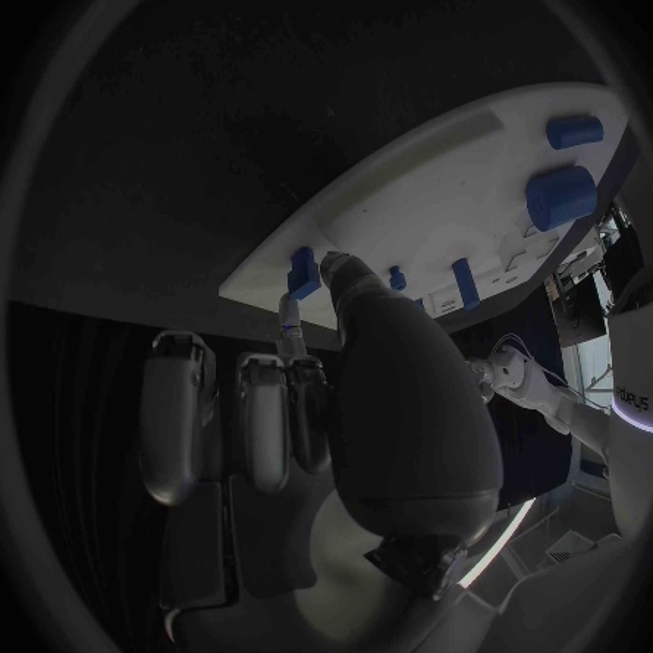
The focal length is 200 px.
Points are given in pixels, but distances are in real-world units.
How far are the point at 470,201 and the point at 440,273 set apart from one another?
0.284ft

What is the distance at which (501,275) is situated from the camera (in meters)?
0.218

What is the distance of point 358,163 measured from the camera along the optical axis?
94mm

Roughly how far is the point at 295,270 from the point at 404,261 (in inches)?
3.38

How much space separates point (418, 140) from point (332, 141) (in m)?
0.044

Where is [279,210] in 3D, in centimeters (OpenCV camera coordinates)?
(-2.9, -5.8, 11.4)

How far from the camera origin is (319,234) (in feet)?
0.425

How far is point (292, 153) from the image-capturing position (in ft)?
0.277

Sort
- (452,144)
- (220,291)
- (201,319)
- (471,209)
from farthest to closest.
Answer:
(201,319) > (220,291) > (471,209) > (452,144)

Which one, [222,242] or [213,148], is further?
[222,242]

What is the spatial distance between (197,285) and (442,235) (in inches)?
8.09

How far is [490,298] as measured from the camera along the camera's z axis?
1.169 ft

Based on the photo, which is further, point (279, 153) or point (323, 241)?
point (323, 241)

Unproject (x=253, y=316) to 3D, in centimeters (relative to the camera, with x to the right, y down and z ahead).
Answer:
(-9.1, -1.1, 23.5)

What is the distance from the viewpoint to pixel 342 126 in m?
0.076

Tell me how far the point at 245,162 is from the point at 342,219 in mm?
57

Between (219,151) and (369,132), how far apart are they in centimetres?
7.3

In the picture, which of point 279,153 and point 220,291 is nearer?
point 279,153

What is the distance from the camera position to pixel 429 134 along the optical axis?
0.074 meters

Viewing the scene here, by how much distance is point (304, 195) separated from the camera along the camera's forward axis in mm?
108

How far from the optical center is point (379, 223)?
10.8 cm

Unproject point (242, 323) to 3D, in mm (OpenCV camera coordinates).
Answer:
(-110, -4, 247)

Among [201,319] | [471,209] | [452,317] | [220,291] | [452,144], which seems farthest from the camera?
[452,317]
